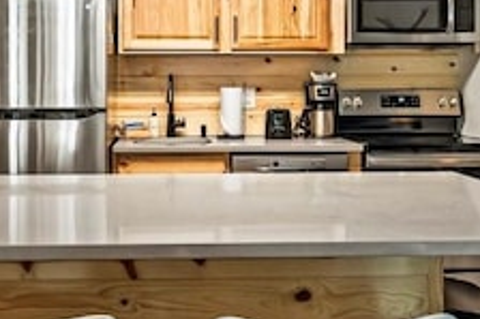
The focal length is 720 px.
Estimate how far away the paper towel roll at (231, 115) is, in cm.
435.9
